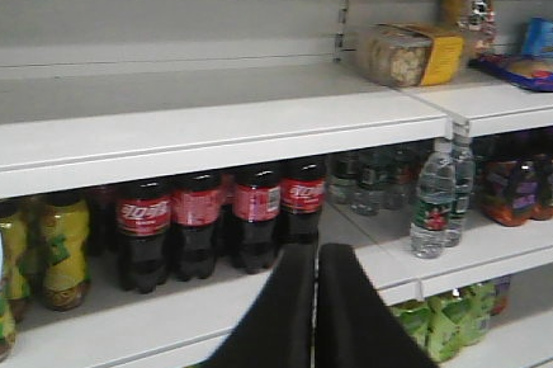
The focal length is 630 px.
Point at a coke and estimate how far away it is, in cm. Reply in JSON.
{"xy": [145, 203], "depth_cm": 91.7}
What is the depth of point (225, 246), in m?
1.058
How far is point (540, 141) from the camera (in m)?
1.301
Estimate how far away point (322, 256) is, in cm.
11.1
